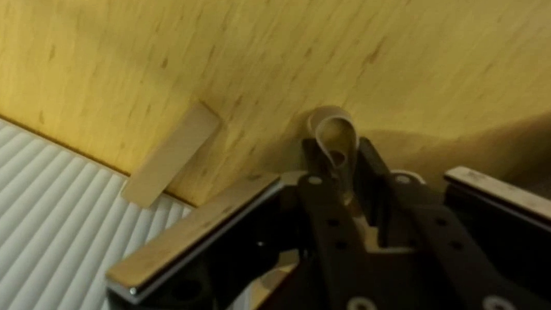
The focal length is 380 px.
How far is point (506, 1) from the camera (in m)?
0.13
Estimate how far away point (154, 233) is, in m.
0.16
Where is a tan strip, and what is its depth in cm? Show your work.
Position in the image: (171, 155)
Opposite edges: (131, 202), (211, 110)
Size in pixels = sqrt((211 - 131)^2 + (202 - 110)^2) = 122 px
True size ≈ 5.5 cm
Distance = focal length * true size / size in pixels = 380 * 5.5 / 122 = 17.1 cm
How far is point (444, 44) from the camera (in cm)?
14.3
